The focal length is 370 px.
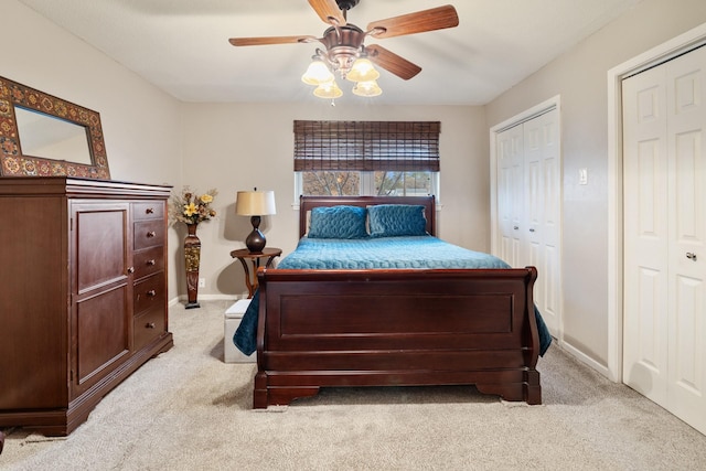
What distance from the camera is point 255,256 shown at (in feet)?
12.2

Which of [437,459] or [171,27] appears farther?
[171,27]

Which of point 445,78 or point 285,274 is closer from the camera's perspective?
point 285,274

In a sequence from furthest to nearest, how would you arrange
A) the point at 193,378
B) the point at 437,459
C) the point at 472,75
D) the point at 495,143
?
the point at 495,143 > the point at 472,75 > the point at 193,378 > the point at 437,459

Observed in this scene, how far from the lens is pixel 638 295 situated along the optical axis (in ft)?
7.18

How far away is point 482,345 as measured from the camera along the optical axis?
6.72ft

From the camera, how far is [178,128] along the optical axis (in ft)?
13.8

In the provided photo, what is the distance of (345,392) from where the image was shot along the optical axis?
2191 millimetres

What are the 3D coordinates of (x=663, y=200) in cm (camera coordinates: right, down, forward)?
(170, -19, 200)

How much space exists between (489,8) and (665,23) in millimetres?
914

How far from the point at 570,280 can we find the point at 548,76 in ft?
5.51

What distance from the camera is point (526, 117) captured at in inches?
134

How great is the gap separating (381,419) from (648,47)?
2.50 meters

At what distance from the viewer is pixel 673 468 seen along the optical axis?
1510mm

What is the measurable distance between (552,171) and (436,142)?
1.61 m

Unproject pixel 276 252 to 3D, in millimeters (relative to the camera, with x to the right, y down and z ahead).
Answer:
(-819, 177, 3918)

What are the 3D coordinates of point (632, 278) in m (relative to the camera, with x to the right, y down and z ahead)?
(1.70, 0.26, 2.23)

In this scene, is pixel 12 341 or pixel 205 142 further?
pixel 205 142

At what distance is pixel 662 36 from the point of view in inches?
77.2

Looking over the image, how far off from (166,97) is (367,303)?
337 cm

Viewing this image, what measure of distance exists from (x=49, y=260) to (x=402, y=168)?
343 cm

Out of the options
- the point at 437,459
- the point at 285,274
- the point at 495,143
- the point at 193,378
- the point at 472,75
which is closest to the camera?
the point at 437,459

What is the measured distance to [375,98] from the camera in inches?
162
